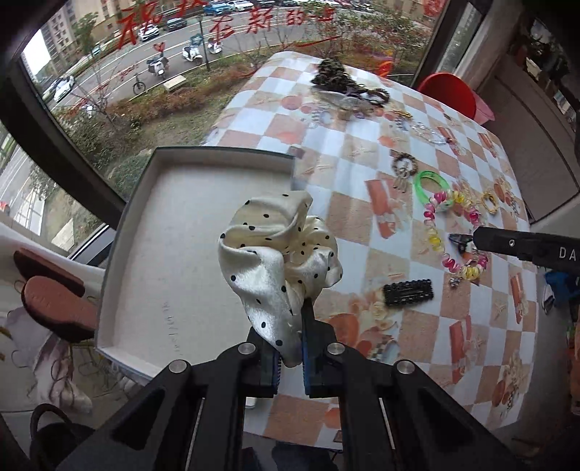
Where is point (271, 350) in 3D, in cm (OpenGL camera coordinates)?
(-0.9, -4.2, -8.4)

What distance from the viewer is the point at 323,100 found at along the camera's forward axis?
0.38 meters

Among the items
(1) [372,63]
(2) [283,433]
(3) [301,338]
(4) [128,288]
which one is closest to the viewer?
(3) [301,338]

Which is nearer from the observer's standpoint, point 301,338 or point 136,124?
point 301,338

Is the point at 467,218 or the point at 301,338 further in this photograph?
the point at 467,218

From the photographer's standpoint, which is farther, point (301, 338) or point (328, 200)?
point (328, 200)

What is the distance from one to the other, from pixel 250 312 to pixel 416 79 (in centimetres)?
161.6

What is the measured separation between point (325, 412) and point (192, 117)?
1974 millimetres

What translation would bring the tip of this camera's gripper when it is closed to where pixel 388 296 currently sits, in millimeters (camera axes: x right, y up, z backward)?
(119, -26, -124)

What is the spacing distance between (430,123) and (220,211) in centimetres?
50.4

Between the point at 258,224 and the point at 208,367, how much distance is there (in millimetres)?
68

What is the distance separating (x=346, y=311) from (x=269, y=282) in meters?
0.19

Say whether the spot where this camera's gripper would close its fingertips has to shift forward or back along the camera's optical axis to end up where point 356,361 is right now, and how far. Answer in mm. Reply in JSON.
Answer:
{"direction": "back", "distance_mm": 59}

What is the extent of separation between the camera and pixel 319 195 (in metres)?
0.30

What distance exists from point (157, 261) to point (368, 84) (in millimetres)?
588

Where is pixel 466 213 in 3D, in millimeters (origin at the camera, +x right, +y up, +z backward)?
(321, 63, -317)

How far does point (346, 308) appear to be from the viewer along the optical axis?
0.25 meters

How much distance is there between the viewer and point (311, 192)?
0.30 m

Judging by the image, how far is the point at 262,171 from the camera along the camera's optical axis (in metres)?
0.30

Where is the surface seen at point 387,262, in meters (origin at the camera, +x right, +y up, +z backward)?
(0.125, -0.020, -0.276)

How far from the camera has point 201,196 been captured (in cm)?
28.2

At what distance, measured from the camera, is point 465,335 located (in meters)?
0.24

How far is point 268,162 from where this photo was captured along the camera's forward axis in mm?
286

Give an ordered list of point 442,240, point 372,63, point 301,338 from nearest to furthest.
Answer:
point 301,338, point 442,240, point 372,63

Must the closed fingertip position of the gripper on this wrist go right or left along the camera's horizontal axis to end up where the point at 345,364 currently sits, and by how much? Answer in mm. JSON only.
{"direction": "right", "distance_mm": 19}

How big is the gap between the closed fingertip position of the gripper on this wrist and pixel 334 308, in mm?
137

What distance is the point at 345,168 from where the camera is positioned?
1.055ft
